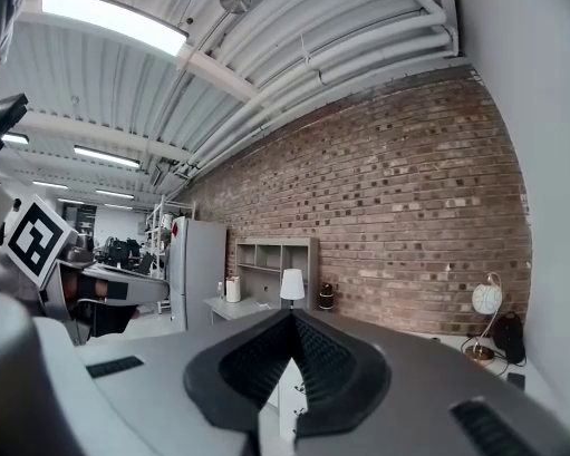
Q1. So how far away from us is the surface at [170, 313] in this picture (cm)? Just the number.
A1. 228.6

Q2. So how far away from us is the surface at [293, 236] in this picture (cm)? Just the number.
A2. 140.9

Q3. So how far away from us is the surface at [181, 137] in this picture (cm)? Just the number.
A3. 229.9

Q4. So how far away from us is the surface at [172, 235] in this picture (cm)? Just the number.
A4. 186.3

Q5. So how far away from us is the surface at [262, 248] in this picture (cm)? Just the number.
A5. 152.0

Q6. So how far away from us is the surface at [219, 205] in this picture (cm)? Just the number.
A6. 234.9

